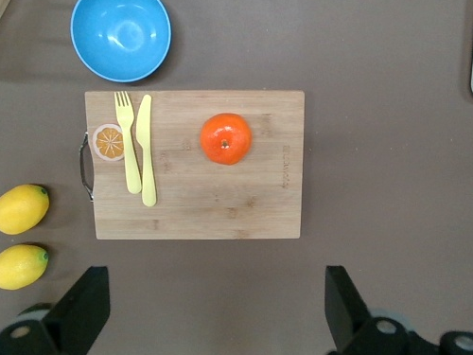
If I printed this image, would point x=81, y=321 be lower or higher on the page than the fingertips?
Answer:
Lower.
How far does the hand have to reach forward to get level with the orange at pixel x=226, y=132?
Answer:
13.4 inches.
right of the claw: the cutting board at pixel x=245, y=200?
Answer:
Yep.
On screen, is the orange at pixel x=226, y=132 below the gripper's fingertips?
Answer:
Nope.
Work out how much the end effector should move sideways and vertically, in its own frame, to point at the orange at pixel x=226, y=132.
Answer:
0.4 inches to the left; 1.5 inches up.
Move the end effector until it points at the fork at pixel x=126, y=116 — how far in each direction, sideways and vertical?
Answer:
6.4 inches to the left; 2.2 inches up.
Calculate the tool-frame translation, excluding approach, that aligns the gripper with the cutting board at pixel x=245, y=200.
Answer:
0.6 inches to the right; 2.9 inches down.
